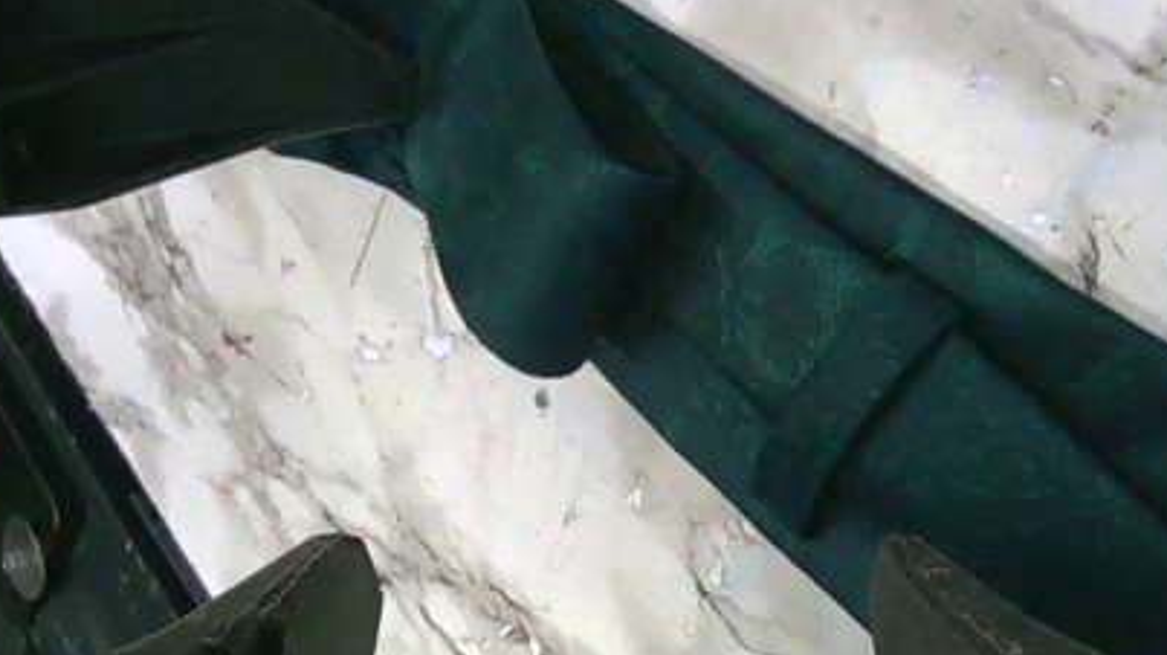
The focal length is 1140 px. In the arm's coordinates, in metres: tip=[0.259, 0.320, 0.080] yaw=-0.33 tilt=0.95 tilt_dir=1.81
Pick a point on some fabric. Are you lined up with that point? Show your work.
Fabric: at (641, 218)
Going straight down, the gripper lands at: (823, 498)
Offset right in the picture ≈ -0.026 m
Offset up in the picture ≈ 0.047 m
Picture right, in the arm's axes = (cos(yaw), sin(yaw)) = (cos(-0.33), sin(-0.33)) = (0.946, -0.324)
Picture up, in the arm's axes = (-sin(yaw), cos(yaw)) = (0.324, 0.946)
Move = offset right × picture right + offset up × picture up = -0.026 × (0.946, -0.324) + 0.047 × (0.324, 0.946) = (-0.009, 0.053) m
Target = tip + move = (0.259, 0.320) + (-0.009, 0.053) = (0.250, 0.373) m
Length of the move = √((-0.009)² + 0.053²) = 0.054 m
Lined up (within 0.02 m)? 0.054 ≥ 0.02, so no
